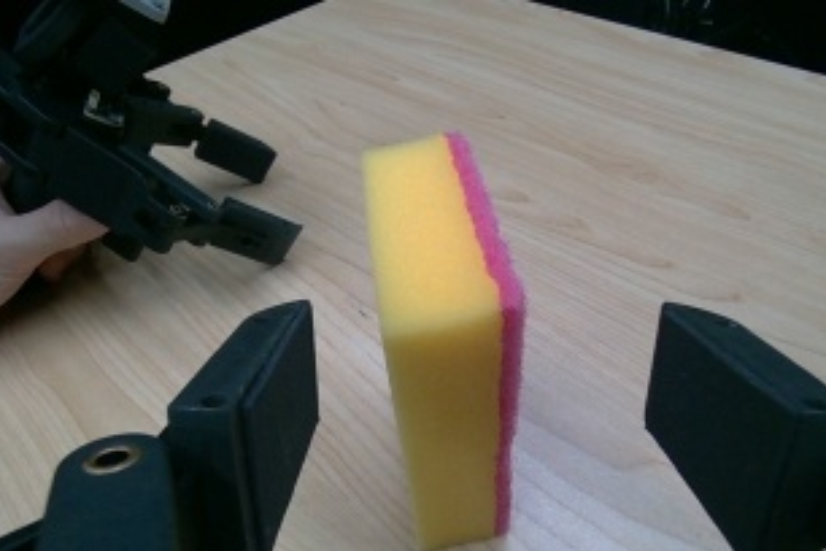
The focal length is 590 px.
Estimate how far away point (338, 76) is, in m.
0.443
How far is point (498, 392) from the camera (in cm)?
13.1
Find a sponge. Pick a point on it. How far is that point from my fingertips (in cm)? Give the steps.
Where the fingertips would meet: at (482, 358), depth: about 11.2 cm
Sponge: at (444, 325), depth: about 11.4 cm
Ahead = object depth - fingertip depth = 11.4 - 11.2 = 0.2 cm
Right of the fingertips: about -0.7 cm
Down from the fingertips: about -0.6 cm
Straight-line distance = sqrt(ahead^2 + right^2 + down^2) = sqrt(0.2^2 + (-0.7)^2 + (-0.6)^2) = 0.9 cm
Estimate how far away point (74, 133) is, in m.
0.227
